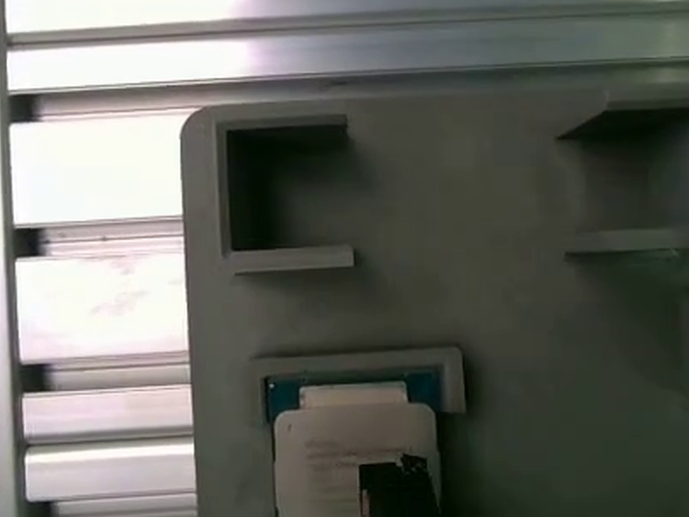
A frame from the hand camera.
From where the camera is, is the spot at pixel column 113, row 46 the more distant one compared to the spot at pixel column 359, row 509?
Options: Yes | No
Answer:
Yes
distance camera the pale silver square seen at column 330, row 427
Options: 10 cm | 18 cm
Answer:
18 cm
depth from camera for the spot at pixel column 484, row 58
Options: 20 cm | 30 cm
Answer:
20 cm
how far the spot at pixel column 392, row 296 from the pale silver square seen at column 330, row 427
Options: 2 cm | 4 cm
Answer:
4 cm
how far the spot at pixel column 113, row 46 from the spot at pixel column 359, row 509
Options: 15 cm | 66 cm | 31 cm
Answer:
15 cm
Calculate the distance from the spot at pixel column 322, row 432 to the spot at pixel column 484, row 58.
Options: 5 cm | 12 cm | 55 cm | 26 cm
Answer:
12 cm
